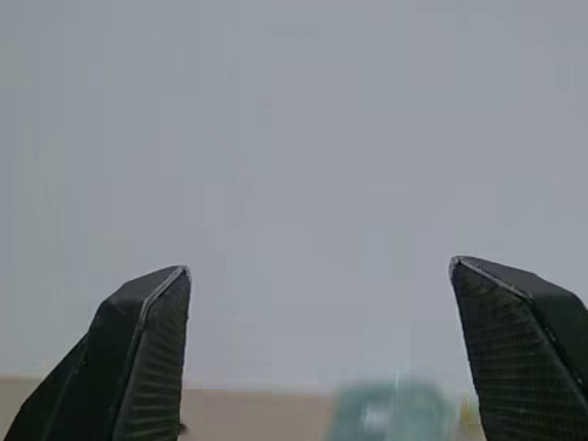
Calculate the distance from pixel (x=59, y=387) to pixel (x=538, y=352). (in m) 0.058m
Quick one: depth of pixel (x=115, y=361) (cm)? 6.6cm
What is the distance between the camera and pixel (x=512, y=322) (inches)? 3.1in
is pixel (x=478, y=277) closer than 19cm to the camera Yes
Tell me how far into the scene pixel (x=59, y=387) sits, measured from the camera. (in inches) 2.5in
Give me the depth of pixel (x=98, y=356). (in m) 0.067m
